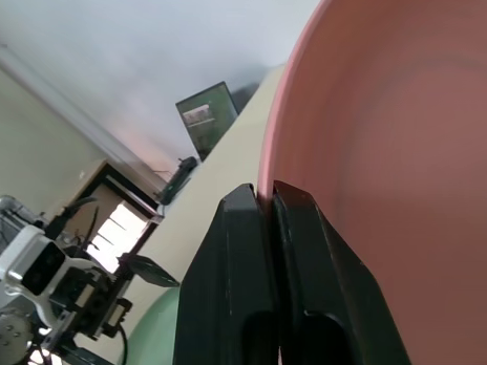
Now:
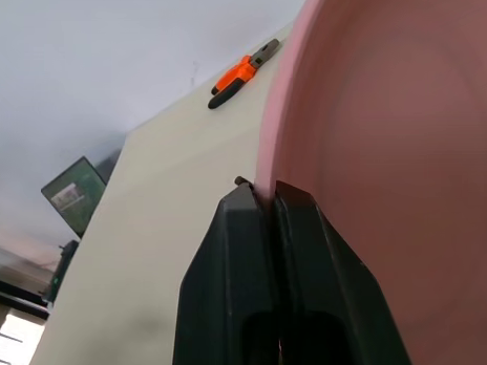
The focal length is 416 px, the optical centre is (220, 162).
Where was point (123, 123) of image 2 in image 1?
[270, 58]
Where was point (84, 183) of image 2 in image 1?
[217, 107]
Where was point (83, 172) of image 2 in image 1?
[219, 96]
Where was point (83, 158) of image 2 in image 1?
[222, 83]
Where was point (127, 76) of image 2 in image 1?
[289, 11]
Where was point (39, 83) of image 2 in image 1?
[201, 2]
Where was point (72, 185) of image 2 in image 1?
[206, 106]
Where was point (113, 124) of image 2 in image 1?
[260, 57]
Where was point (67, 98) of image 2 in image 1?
[224, 21]
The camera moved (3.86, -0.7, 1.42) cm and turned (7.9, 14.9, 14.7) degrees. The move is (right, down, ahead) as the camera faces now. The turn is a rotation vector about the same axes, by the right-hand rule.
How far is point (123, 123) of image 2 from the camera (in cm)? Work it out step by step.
In image 1: (270, 58)
Lens distortion: small
Without the rotation = (270, 58) rotated by (-7.9, -14.9, -14.7) degrees = (142, 121)
Disparity in x = 142 - 123 = 19 px
Pixels from centre = 142 - 220 = -78 px
Depth = (focal length × move right - pixels from centre × move ahead) / disparity = (416 × 3.86 - (-78) × 1.42) / 19 = (1605.76 - (-110.76)) / 19 = 1716.52 / 19 = 90.3 cm
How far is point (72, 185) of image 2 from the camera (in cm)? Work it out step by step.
In image 1: (206, 106)
Lens distortion: small
Without the rotation = (206, 106) rotated by (-7.9, -14.9, -14.7) degrees = (89, 182)
Disparity in x = 89 - 72 = 17 px
Pixels from centre = 89 - 220 = -131 px
Depth = (focal length × move right - pixels from centre × move ahead) / disparity = (416 × 3.86 - (-131) × 1.42) / 17 = (1605.76 - (-186.02)) / 17 = 1791.78 / 17 = 105.4 cm
